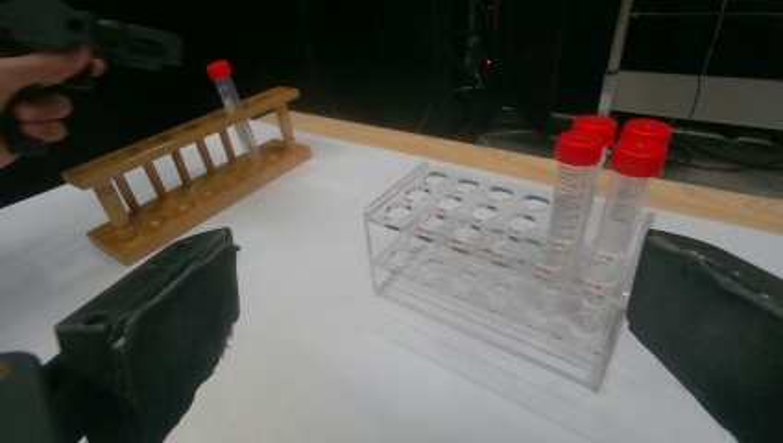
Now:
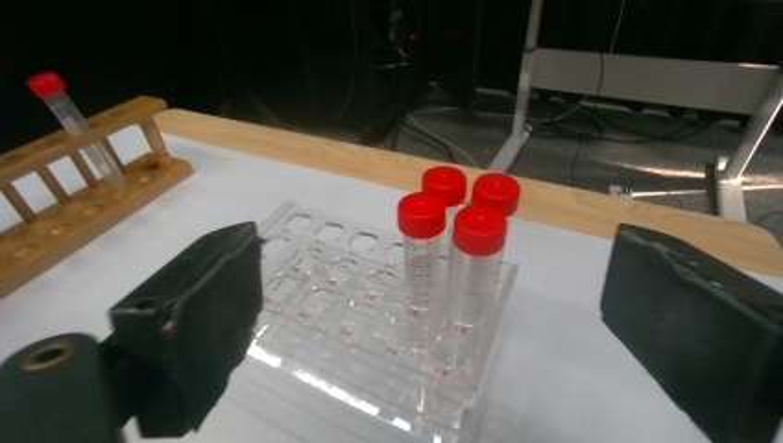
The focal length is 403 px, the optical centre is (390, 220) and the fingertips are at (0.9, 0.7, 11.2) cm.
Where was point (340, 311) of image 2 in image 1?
[488, 241]
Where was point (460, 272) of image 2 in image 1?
[610, 200]
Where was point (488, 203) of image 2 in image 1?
[642, 138]
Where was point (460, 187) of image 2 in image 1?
[612, 129]
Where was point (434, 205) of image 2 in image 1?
[592, 138]
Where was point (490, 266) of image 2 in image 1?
[644, 191]
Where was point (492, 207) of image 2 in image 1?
[647, 139]
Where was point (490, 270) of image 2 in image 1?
[644, 196]
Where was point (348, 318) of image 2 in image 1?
[495, 248]
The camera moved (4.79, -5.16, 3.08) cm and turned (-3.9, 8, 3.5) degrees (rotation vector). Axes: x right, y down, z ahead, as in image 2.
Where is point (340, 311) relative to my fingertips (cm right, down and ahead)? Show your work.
Match in image 1: (488, 241)
Lens distortion: small
With the camera's turn undone = (488, 241) rotated by (3.9, -8, -3.5) degrees = (430, 209)
Disparity in y = 209 - 311 = -102 px
Pixels from centre = 209 - 220 = -11 px
Depth = (focal length × move down - pixels from centre × move ahead) / disparity = (403 × (-5.16) - (-11) × 3.08) / (-102) = (-2079.48 - (-33.88)) / (-102) = -2045.6 / (-102) = 20.1 cm
Right of the camera = (x - centre x) × depth / focal length = (340 - 390) × 20.1 / 403 = -2.5 cm
Down from the camera = (y - centre y) × depth / focal length = (311 - 220) × 20.1 / 403 = 4.5 cm
From the fingertips = (right, down, depth) - fingertips = (-2.5, 4.5, 20.1) - (0.9, 0.7, 11.2) = (-3.4, 3.8, 8.9) cm
Is that point where the fingertips would close? no
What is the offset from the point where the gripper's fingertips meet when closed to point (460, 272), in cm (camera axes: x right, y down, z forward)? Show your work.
Match in image 1: (610, 200)
Lens distortion: small
With the camera's turn undone = (610, 200) rotated by (3.9, -8, -3.5) degrees = (541, 163)
Disparity in y = 163 - 272 = -109 px
Pixels from centre = 163 - 220 = -57 px
Depth = (focal length × move down - pixels from centre × move ahead) / disparity = (403 × (-5.16) - (-57) × 3.08) / (-109) = (-2079.48 - (-175.56)) / (-109) = -1903.92 / (-109) = 17.5 cm
Right of the camera = (x - centre x) × depth / focal length = (460 - 390) × 17.5 / 403 = 3.0 cm
Down from the camera = (y - centre y) × depth / focal length = (272 - 220) × 17.5 / 403 = 2.3 cm
From the fingertips = (right, down, depth) - fingertips = (3.0, 2.3, 17.5) - (0.9, 0.7, 11.2) = (2.1, 1.6, 6.3) cm
Is that point where the fingertips would close? no
